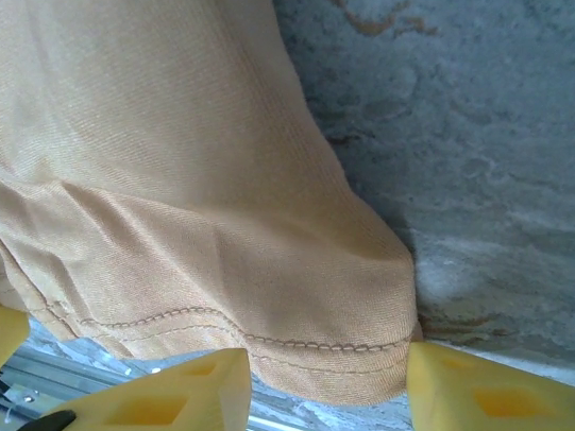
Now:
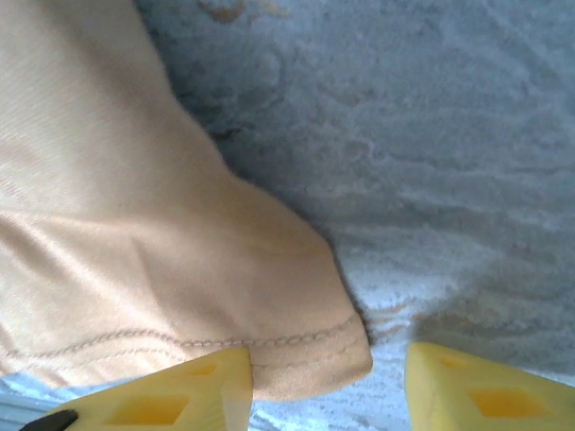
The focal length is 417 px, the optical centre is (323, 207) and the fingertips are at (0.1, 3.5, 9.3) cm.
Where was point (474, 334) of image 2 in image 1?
[554, 356]
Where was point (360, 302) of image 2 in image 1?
[441, 311]
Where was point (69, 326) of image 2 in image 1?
[144, 299]
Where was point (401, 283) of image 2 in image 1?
[489, 298]
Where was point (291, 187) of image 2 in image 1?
[397, 196]
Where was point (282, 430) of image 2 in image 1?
[326, 423]
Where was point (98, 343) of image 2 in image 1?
[169, 317]
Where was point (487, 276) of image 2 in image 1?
out of view
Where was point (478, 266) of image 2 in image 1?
out of view
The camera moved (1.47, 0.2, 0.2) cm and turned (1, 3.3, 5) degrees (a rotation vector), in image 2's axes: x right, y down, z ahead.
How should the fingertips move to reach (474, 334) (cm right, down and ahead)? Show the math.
Same point in image 1: (554, 356)
Lens distortion: small
Corrected for the turn = (554, 356) rotated by (-1, -3.3, -5) degrees = (537, 340)
Disparity in x = 537 − 474 = 63 px
Pixels from centre = 537 − 323 = 214 px
Depth = (focal length × move right − pixels from centre × move ahead) ÷ disparity = (417 × 1.47 − 214 × 0.2) ÷ 63 = (612.99 − 42.8) ÷ 63 = 570.19 ÷ 63 = 9.1 cm
Right of the camera = (x − centre x) × depth ÷ focal length = (474 − 323) × 9.1 ÷ 417 = 3.3 cm
Down from the camera = (y − centre y) × depth ÷ focal length = (334 − 207) × 9.1 ÷ 417 = 2.8 cm
From the fingertips = (right, down, depth) − fingertips = (3.3, 2.8, 9.1) − (0.1, 3.5, 9.3) = (3.2, -0.7, -0.2) cm
Between the fingers? maybe
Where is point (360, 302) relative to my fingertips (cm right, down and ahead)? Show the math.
Same point in image 1: (441, 311)
Lens distortion: small
Corrected for the turn = (441, 311) rotated by (-1, -3.3, -5) degrees = (425, 308)
Disparity in x = 425 − 360 = 65 px
Pixels from centre = 425 − 323 = 102 px
Depth = (focal length × move right − pixels from centre × move ahead) ÷ disparity = (417 × 1.47 − 102 × 0.2) ÷ 65 = (612.99 − 20.4) ÷ 65 = 592.59 ÷ 65 = 9.1 cm
Right of the camera = (x − centre x) × depth ÷ focal length = (360 − 323) × 9.1 ÷ 417 = 0.8 cm
Down from the camera = (y − centre y) × depth ÷ focal length = (302 − 207) × 9.1 ÷ 417 = 2.1 cm
From the fingertips = (right, down, depth) − fingertips = (0.8, 2.1, 9.1) − (0.1, 3.5, 9.3) = (0.7, -1.4, -0.2) cm
Between the fingers? maybe
